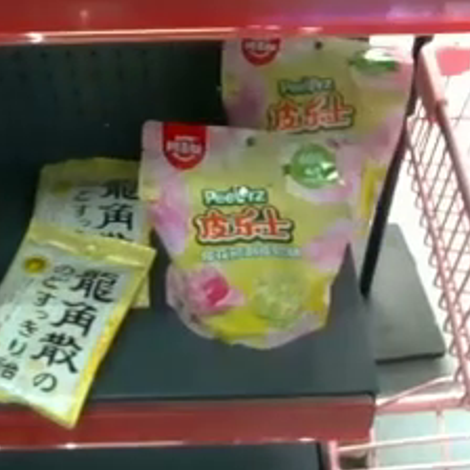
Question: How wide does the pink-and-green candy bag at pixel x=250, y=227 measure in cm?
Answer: 15.7

